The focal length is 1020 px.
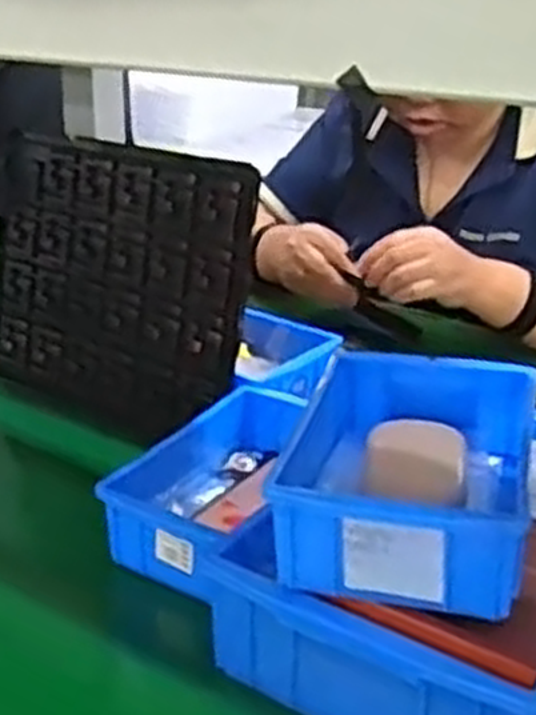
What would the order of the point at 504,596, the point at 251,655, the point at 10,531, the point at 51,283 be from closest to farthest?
the point at 504,596 → the point at 251,655 → the point at 51,283 → the point at 10,531

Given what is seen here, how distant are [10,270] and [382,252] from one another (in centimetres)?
36.2

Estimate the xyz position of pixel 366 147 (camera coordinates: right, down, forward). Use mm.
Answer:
(116, -250, 1221)

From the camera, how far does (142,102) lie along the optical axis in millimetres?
1924

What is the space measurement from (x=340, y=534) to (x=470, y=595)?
71 mm

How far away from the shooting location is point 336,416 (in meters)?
0.70

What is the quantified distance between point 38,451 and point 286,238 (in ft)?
1.15

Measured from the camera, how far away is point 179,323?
2.868 ft

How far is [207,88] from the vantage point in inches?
80.25

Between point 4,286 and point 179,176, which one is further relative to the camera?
point 4,286

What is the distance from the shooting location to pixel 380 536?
535 millimetres

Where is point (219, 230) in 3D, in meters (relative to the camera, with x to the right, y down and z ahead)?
(-0.040, -0.105, 0.834)

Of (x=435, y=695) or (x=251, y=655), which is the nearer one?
(x=435, y=695)

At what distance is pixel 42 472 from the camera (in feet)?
3.57

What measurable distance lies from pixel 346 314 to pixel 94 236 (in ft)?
1.07

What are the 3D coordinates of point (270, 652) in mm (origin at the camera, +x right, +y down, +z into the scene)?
(0, 170, 601)

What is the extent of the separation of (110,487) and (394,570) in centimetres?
25.4

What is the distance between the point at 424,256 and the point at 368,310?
6.20 inches

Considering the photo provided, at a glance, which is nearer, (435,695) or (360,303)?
(435,695)

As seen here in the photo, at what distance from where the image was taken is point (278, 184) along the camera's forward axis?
4.308ft

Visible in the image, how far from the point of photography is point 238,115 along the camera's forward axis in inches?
79.88

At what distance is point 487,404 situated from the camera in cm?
67.9

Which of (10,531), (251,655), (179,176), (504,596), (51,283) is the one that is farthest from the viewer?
(10,531)
